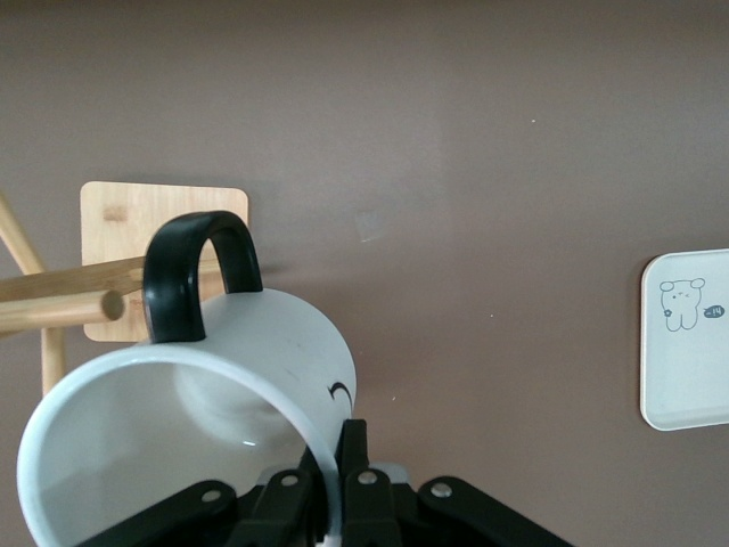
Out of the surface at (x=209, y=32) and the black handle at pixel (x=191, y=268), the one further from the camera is the surface at (x=209, y=32).
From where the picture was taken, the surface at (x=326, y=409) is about 142 mm away.
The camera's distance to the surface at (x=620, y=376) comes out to 531 mm.
